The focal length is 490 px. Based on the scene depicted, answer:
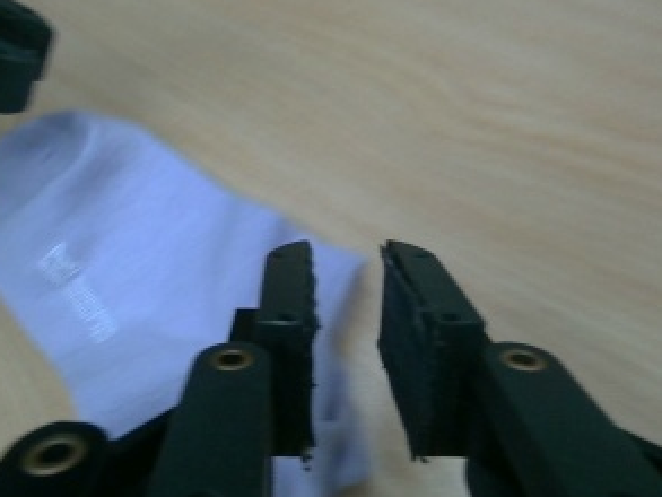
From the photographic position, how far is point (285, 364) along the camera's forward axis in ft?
0.252

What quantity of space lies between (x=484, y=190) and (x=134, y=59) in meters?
0.187

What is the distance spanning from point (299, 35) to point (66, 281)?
0.159 metres

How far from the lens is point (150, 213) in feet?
0.603

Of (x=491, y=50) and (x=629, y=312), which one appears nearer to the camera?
(x=629, y=312)

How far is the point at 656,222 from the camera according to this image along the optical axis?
0.163 meters

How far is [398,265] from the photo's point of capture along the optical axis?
93mm

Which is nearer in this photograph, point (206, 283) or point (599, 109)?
point (206, 283)

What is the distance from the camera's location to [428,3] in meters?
0.247

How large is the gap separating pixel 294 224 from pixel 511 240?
73 mm

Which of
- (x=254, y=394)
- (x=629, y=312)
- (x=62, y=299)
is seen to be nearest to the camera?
(x=254, y=394)

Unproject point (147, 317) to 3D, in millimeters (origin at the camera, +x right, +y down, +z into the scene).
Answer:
(-61, 23, 160)

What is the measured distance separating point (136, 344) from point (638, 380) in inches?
5.78

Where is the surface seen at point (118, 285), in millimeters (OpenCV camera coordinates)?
(-75, 13, 168)

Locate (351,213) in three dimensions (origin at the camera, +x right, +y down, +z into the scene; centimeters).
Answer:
(0.7, -1.3, 17.7)

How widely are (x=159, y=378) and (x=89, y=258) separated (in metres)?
0.057

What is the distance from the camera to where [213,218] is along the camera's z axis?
18.0cm

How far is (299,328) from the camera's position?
76 millimetres

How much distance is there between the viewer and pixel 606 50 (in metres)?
0.213

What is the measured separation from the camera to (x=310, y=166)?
0.192 metres

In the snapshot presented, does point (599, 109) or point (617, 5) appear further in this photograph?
point (617, 5)

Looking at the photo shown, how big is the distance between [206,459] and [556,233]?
0.471 feet

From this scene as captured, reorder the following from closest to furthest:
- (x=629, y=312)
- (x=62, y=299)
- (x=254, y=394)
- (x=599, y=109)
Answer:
(x=254, y=394)
(x=629, y=312)
(x=62, y=299)
(x=599, y=109)
